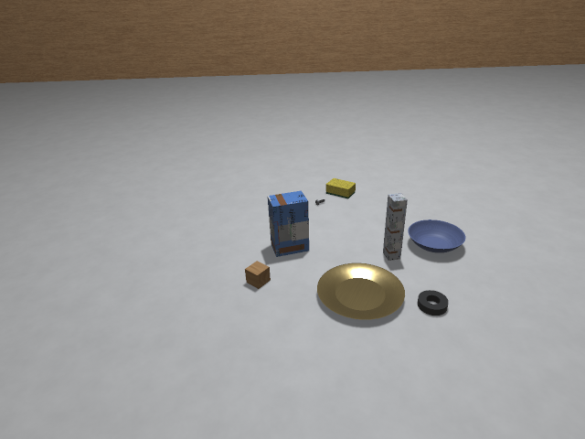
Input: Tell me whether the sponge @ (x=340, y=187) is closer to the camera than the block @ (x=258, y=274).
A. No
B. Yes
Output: A
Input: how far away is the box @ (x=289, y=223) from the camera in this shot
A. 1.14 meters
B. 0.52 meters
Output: A
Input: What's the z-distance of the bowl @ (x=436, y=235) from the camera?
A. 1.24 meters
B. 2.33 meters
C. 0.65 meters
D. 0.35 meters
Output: A
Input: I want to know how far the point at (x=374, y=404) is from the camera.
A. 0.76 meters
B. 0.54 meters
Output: A
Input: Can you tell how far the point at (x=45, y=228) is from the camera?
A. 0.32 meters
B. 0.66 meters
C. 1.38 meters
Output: C
